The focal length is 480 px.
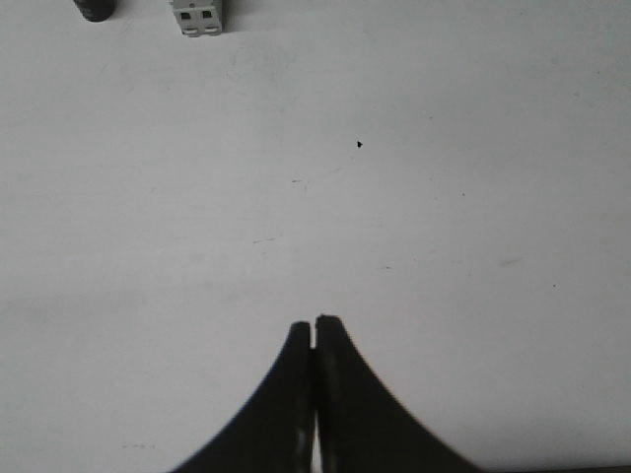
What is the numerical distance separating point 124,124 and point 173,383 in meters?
0.208

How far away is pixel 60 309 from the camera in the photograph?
13.31 inches

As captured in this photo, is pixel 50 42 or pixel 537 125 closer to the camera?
pixel 537 125

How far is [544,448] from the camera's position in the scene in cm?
29.3

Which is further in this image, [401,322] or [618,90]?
[618,90]

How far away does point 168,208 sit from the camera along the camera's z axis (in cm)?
36.3

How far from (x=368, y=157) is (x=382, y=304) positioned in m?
0.114

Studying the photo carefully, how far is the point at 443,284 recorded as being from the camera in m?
0.333

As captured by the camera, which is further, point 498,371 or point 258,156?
point 258,156

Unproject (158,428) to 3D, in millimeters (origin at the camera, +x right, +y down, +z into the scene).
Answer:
(-97, 128, 307)

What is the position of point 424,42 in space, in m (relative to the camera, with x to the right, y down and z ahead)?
(0.094, -0.153, 0.409)

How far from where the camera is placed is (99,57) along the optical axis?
41.9 centimetres

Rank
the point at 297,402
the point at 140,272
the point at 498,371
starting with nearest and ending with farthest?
1. the point at 297,402
2. the point at 498,371
3. the point at 140,272

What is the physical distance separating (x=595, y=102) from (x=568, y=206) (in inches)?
3.74

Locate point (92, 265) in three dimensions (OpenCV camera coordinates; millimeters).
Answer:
(-157, 29, 349)

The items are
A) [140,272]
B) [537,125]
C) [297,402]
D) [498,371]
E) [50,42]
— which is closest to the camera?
[297,402]

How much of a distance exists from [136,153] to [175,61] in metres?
0.091

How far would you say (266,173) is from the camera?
1.218 ft

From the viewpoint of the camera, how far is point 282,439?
68 mm

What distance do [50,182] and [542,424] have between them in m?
0.382

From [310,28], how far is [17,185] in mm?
268

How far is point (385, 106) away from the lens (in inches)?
15.25

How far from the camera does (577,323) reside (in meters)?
0.319
